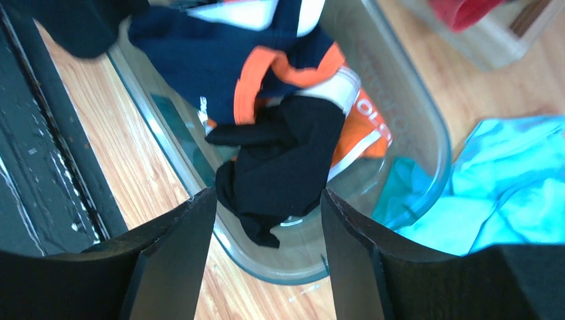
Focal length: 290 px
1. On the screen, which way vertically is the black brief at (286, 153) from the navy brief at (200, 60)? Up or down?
Down.
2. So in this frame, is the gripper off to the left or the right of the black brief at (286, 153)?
Left.
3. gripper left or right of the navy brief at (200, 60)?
Right.
